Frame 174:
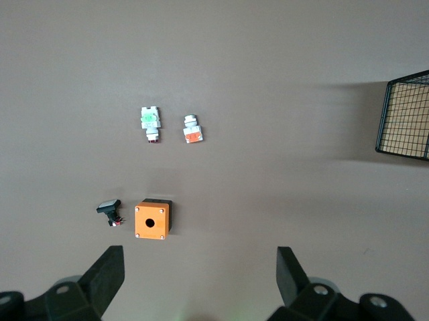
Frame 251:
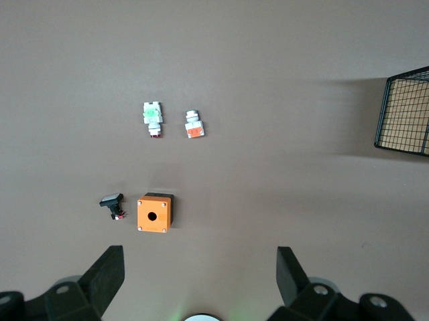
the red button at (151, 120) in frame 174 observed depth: 597 mm
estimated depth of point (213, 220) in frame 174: 648 mm
